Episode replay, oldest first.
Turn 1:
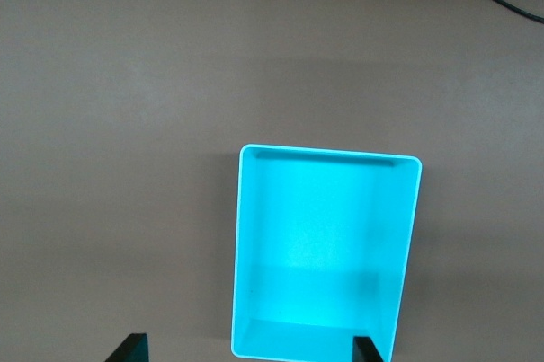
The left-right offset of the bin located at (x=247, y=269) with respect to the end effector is 3 cm to the left.
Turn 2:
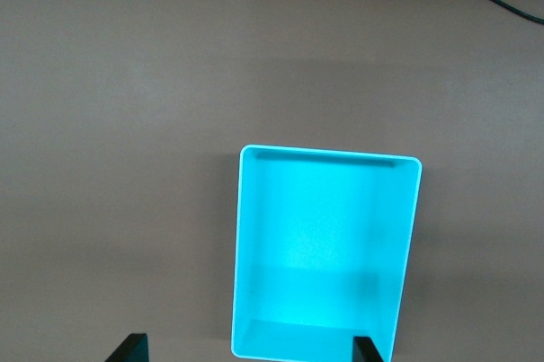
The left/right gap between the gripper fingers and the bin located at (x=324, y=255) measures 9 cm to the right.
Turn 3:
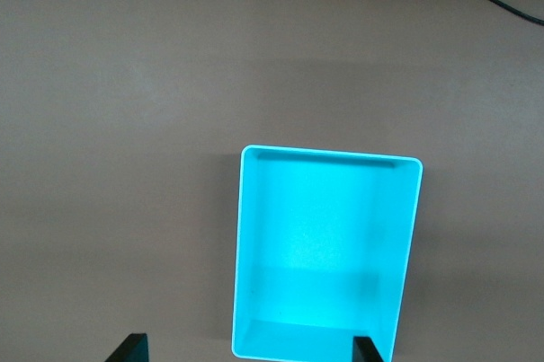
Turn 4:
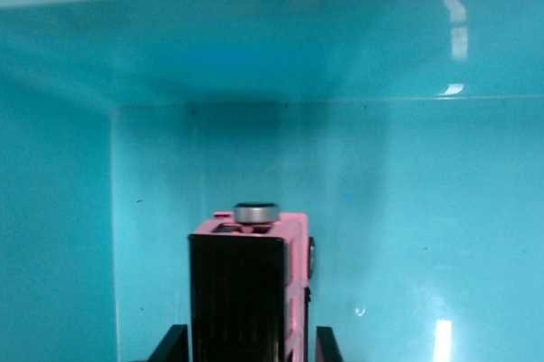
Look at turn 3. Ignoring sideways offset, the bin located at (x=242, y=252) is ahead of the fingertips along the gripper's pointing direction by 34 cm.
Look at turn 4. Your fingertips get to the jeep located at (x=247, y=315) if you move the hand 0 cm to the left, 2 cm up and 3 cm back.
